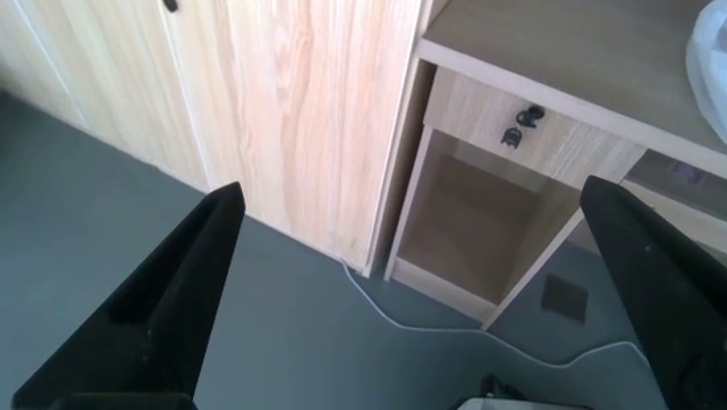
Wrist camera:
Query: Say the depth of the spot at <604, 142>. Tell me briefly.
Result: Depth: 23 inches.
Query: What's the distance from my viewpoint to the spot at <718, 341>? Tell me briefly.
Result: 3 inches, roughly.
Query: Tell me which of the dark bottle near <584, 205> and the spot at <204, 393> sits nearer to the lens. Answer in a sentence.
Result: I can't answer that: there isn't a dark bottle in the photo.
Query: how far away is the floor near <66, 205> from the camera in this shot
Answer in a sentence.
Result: It's 43 inches away.
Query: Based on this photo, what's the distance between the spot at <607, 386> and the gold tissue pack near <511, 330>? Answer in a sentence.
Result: I don't see any gold tissue pack in this image.
